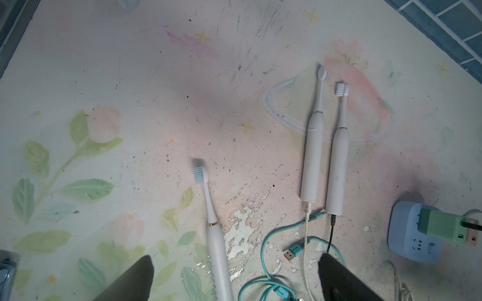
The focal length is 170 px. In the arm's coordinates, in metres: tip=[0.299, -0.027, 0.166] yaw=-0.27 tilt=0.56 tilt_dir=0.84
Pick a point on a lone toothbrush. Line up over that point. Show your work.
Lone toothbrush: pixel (215, 234)
Going straight down, the gripper lands at: (208, 203)
Gap right in the picture ≈ 0.009 m
Gap up in the picture ≈ -0.039 m
Picture right, in the arm's axes = (cos(yaw), sin(yaw)) = (cos(-0.27), sin(-0.27)) = (0.964, -0.267)
Picture up, in the arm's axes = (-sin(yaw), cos(yaw)) = (0.267, 0.964)
Move = gap right × picture right + gap up × picture up = 0.009 × (0.964, -0.267) + (-0.039) × (0.267, 0.964) = (-0.002, -0.040) m
Target = tip + move = (0.299, -0.027) + (-0.002, -0.040) = (0.297, -0.067) m
Length of the move = √((-0.002)² + (-0.040)²) = 0.040 m
Lined up to begin with (within 0.02 m)? 0.040 ≥ 0.02, so no
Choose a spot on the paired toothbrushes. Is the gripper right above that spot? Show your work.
Paired toothbrushes: pixel (313, 156)
Going straight down, the gripper lands at: (208, 203)
Gap right in the picture ≈ 0.164 m
Gap up in the picture ≈ 0.061 m
Picture right, in the arm's axes = (cos(yaw), sin(yaw)) = (cos(-0.27), sin(-0.27)) = (0.964, -0.267)
Picture up, in the arm's axes = (-sin(yaw), cos(yaw)) = (0.267, 0.964)
Move = gap right × picture right + gap up × picture up = 0.164 × (0.964, -0.267) + 0.061 × (0.267, 0.964) = (0.174, 0.015) m
Target = tip + move = (0.299, -0.027) + (0.174, 0.015) = (0.473, -0.012) m
Length of the move = √(0.174² + 0.015²) = 0.175 m
Lined up (within 0.02 m)? 0.175 ≥ 0.02, so no
